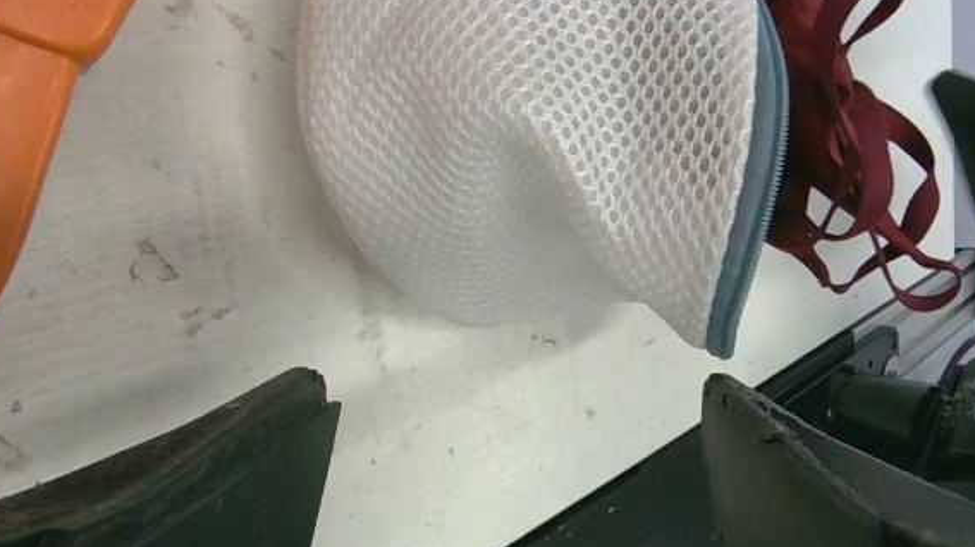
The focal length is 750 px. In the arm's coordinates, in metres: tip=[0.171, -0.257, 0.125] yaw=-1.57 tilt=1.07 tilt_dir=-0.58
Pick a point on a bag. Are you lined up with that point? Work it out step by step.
Bag: at (848, 128)
Spot straight below the gripper: (264, 337)
Error right in the picture ≈ 0.127 m
Error up in the picture ≈ 0.064 m
Picture right, in the arm's axes = (cos(yaw), sin(yaw)) = (cos(-1.57), sin(-1.57)) = (0.001, -1.000)
Picture up, in the arm's axes = (-sin(yaw), cos(yaw)) = (1.000, 0.001)
Move = error right × picture right + error up × picture up = 0.127 × (0.001, -1.000) + 0.064 × (1.000, 0.001) = (0.064, -0.127) m
New position = tip + move = (0.171, -0.257) + (0.064, -0.127) = (0.235, -0.384) m
Distance to move = √(0.064² + (-0.127)²) = 0.142 m
Lined up (within 0.02 m)? 0.142 ≥ 0.02, so no
